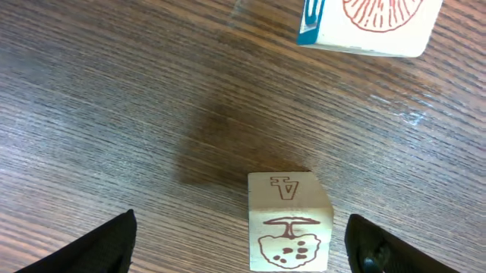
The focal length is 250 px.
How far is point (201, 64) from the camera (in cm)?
9.9
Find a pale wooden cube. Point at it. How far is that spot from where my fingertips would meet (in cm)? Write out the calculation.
Where the fingertips would meet: pixel (240, 226), depth ≈ 9.5 cm
Pale wooden cube: pixel (291, 213), depth ≈ 8.7 cm
Ahead = object depth - fingertip depth = 8.7 - 9.5 = -0.8 cm
Right of the fingertips ≈ 1.8 cm
Down from the fingertips ≈ -0.7 cm
Straight-line distance = √(ahead² + right² + down²) = √((-0.8)² + 1.8² + (-0.7)²) = 2.1 cm
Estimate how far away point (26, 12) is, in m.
0.094
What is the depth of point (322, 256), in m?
0.093
